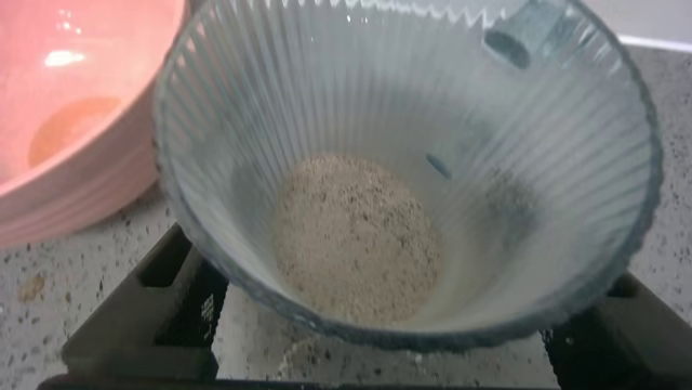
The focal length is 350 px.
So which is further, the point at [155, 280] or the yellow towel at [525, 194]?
There isn't a yellow towel in this view.

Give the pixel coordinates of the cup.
[400, 271]

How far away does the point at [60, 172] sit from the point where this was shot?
~3.7 in

